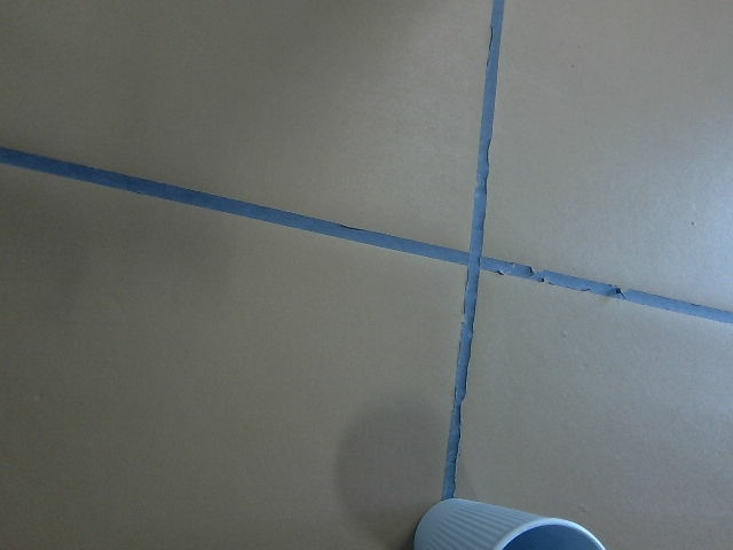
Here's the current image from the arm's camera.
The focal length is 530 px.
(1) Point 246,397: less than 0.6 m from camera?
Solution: Yes.
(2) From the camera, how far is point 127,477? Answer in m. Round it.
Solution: Around 0.31 m.
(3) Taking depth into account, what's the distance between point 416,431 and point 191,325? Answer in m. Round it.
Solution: Around 0.16 m.
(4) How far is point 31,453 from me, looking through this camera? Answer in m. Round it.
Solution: Around 0.30 m.
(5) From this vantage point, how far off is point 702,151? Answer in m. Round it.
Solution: Around 0.47 m.
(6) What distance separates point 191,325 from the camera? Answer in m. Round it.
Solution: Around 0.33 m.
